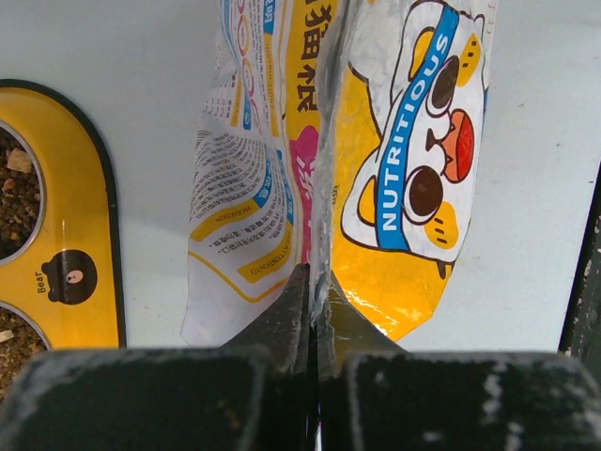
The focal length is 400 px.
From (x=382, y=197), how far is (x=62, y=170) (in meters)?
0.320

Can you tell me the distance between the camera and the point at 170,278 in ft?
1.324

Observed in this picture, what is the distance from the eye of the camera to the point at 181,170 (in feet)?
1.270

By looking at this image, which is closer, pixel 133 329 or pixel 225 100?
pixel 225 100

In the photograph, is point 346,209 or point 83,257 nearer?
point 346,209

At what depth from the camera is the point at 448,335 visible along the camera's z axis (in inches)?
14.24

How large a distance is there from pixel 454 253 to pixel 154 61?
12.83 inches

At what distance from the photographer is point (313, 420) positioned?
89 millimetres

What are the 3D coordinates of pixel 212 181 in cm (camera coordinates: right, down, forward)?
(-4.6, -2.3, 21.5)

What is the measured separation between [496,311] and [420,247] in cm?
22.1

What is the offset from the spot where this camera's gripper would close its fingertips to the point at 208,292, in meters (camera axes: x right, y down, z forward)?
(-0.042, 0.009, 0.017)

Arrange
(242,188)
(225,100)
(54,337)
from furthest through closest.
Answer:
(54,337), (225,100), (242,188)

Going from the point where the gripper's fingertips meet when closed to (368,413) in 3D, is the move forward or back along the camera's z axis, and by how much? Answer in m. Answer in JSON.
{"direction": "back", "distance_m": 0.117}

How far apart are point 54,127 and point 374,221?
341 mm

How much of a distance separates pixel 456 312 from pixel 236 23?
0.293 metres

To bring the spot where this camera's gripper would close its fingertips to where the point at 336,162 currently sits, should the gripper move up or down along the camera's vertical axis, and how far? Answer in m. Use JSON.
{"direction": "up", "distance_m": 0.039}

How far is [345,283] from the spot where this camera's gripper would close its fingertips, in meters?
0.016

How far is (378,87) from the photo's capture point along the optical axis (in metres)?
0.136

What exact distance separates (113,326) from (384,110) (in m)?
0.372

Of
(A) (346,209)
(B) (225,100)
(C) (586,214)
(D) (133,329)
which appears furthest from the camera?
(D) (133,329)

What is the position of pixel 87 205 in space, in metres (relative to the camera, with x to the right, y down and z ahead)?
(-0.197, -0.019, 0.384)

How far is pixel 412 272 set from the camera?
174 mm

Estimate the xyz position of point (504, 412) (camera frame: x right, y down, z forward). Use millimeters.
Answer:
(16, 15, 30)

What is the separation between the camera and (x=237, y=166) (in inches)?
9.05

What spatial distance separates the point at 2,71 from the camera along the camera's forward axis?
408 mm

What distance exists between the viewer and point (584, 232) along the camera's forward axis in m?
0.329

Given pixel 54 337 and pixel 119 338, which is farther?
pixel 119 338
